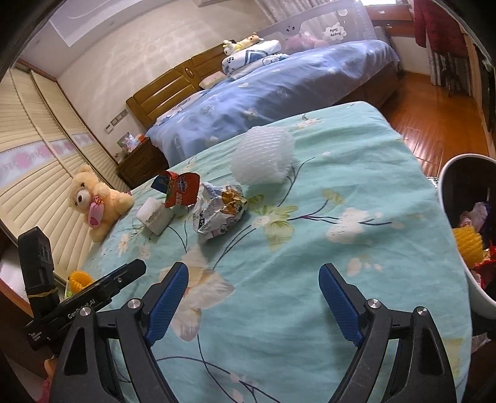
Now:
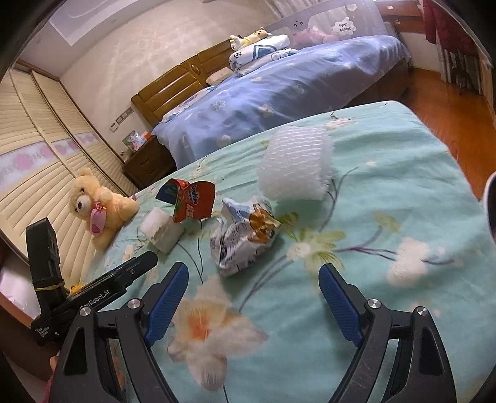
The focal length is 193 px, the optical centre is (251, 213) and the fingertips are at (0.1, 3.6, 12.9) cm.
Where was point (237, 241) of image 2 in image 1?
[212, 213]
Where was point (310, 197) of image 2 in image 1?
[271, 180]
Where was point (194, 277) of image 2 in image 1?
[180, 249]
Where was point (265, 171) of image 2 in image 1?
[235, 161]
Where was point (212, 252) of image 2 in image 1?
[194, 223]
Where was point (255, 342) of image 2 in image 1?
[224, 293]
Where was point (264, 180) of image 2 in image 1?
[235, 168]
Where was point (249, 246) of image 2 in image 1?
[221, 216]
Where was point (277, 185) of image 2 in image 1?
[245, 171]
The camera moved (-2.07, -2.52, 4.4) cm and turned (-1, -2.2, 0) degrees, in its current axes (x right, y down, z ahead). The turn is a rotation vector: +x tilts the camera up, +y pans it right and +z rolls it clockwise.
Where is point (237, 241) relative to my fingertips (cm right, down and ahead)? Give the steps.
In image 1: (212, 213)
Lens distortion: small
With the camera's turn undone = (212, 213) rotated by (1, 2.2, 0) degrees = (220, 210)
Disparity in y = 210 - 241 = -31 px
Pixels from centre = 210 - 213 = -3 px
Depth = (focal length · move down - pixels from centre · move ahead) / disparity = (193 · (-2.52) - (-3) · 4.4) / (-31) = (-486.36 - (-13.2)) / (-31) = -473.16 / (-31) = 15.3 cm
Right of the camera = (x - centre x) · depth / focal length = (237 - 251) · 15.3 / 193 = -1.1 cm
Down from the camera = (y - centre y) · depth / focal length = (241 - 213) · 15.3 / 193 = 2.2 cm
Offset = (right, down, depth) - fingertips = (-1.1, 2.2, 15.3) - (0.1, 3.6, 12.9) = (-1.2, -1.4, 2.4) cm
Between the fingers? no
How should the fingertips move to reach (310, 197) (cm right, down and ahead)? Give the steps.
In image 1: (271, 180)
Lens distortion: small
With the camera's turn undone = (271, 180) rotated by (1, 2.2, 0) degrees = (279, 176)
Disparity in x = 279 - 310 = -31 px
Pixels from centre = 279 - 251 = 28 px
Depth = (focal length · move right - pixels from centre · move ahead) / disparity = (193 · (-2.07) - 28 · 4.4) / (-31) = (-399.51 - 123.2) / (-31) = -522.71 / (-31) = 16.9 cm
Right of the camera = (x - centre x) · depth / focal length = (310 - 251) · 16.9 / 193 = 5.2 cm
Down from the camera = (y - centre y) · depth / focal length = (197 - 213) · 16.9 / 193 = -1.4 cm
Offset = (right, down, depth) - fingertips = (5.2, -1.4, 16.9) - (0.1, 3.6, 12.9) = (5.1, -5.0, 4.0) cm
Between the fingers? no
